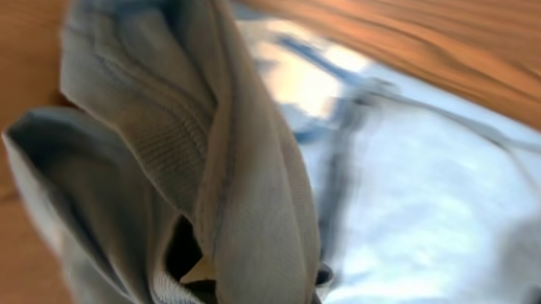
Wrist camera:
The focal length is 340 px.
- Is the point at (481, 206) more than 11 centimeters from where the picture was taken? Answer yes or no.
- yes
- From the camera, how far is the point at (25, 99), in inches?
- approximately 7.7 inches
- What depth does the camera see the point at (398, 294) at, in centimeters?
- approximately 27.1 centimeters
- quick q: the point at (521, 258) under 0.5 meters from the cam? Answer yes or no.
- yes
